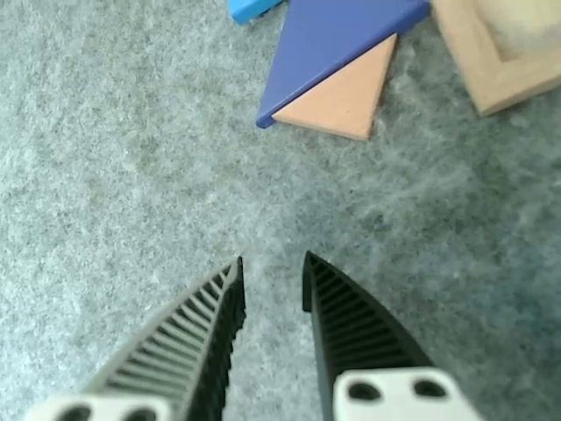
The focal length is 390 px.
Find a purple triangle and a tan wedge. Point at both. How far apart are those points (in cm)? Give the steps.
Purple triangle: at (342, 39), depth ~ 13.1 cm
Tan wedge: at (337, 100), depth ~ 13.2 cm
Gap in the image plane ~ 2.0 cm
Depth gap = 13.2 - 13.1 = 0.1 cm
Distance = sqrt(gap in the image plane**2 + depth gap**2) = sqrt(2.0**2 + 0.1**2) = 2.0 cm
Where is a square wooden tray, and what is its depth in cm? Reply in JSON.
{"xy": [491, 74], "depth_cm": 11.3}
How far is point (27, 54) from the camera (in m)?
0.22
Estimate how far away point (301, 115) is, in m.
0.14
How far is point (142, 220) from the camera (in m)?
0.18
